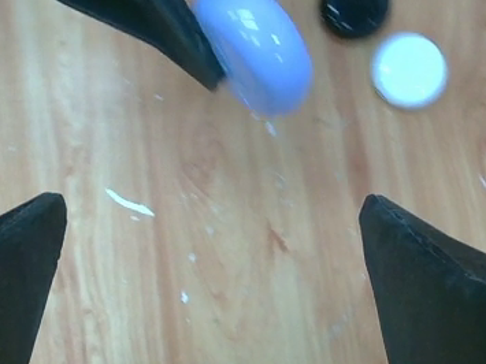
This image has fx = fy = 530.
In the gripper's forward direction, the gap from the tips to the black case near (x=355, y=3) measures 0.215 metres.
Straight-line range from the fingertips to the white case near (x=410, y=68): 0.244 metres.
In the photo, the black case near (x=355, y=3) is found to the right of the gripper.
